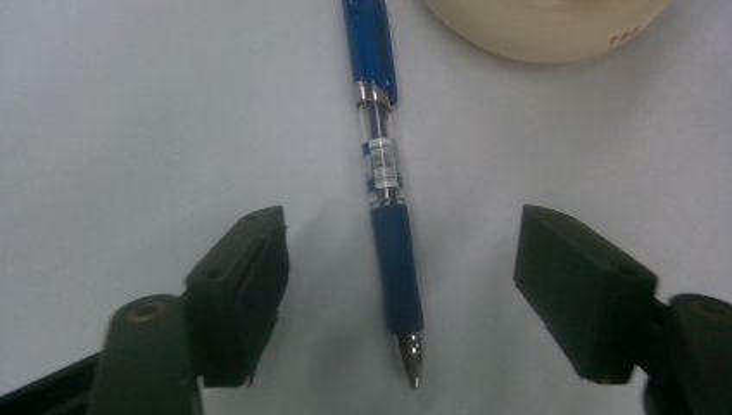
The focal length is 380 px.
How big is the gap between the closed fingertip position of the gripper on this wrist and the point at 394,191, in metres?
0.013

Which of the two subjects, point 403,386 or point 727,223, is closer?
point 403,386

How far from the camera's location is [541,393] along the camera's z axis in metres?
0.119

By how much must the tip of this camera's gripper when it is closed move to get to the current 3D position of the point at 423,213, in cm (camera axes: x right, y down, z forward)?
(0.9, -0.4, 1.4)

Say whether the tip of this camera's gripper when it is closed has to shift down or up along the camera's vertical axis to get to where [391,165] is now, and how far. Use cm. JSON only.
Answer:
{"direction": "up", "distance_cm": 2.0}

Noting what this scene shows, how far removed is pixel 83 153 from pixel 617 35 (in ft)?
0.579

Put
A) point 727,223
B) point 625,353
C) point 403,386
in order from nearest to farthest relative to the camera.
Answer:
1. point 625,353
2. point 403,386
3. point 727,223

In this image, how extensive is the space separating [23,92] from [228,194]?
0.076 meters

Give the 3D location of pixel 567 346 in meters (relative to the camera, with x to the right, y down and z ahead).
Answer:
(0.043, 0.029, 0.078)

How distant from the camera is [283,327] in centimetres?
11.6

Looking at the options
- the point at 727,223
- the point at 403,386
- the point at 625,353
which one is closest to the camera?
the point at 625,353

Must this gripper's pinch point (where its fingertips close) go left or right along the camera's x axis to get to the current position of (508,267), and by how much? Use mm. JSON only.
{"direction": "right", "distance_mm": 38}

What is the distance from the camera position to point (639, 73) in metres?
0.146

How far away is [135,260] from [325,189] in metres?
0.063

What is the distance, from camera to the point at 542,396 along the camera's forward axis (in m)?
0.119

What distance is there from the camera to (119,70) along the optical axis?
0.418 feet

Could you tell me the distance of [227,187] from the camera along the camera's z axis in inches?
4.82

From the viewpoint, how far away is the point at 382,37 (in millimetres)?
132

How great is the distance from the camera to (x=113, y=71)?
5.00 inches

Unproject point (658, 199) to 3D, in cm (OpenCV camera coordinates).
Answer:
(10.8, -0.3, 13.6)

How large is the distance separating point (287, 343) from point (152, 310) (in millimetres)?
59

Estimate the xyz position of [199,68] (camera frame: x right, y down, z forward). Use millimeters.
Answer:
(-58, -48, 130)

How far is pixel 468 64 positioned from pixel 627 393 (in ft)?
0.391

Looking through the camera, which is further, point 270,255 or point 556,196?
point 556,196

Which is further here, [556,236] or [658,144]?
[658,144]

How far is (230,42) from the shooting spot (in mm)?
133

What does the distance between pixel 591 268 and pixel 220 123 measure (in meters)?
0.115
